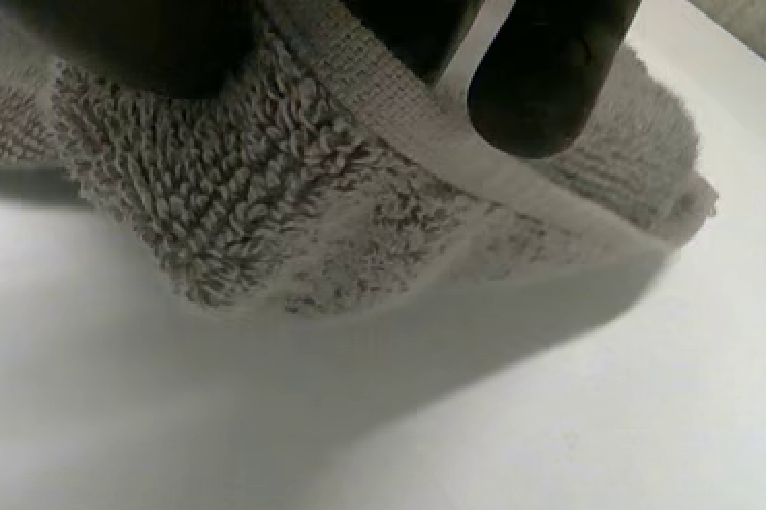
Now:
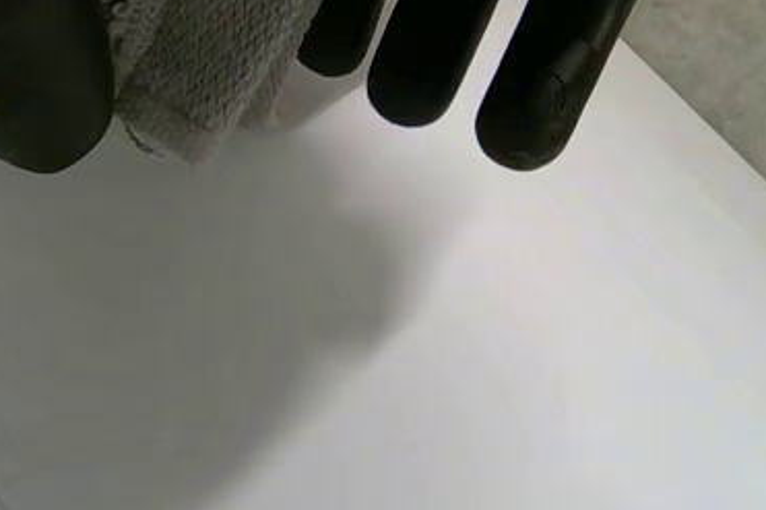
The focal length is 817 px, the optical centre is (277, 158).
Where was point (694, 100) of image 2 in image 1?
out of view
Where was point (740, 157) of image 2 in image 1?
out of view
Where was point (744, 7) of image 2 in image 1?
out of view
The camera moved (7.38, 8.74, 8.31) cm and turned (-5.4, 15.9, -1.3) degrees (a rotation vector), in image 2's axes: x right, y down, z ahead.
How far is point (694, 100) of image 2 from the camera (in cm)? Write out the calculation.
Same point in image 1: out of view, so can't triangulate
Estimated depth ≈ 53.5 cm
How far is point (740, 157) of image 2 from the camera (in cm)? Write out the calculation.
Same point in image 1: out of view, so can't triangulate
Estimated depth ≈ 51.2 cm
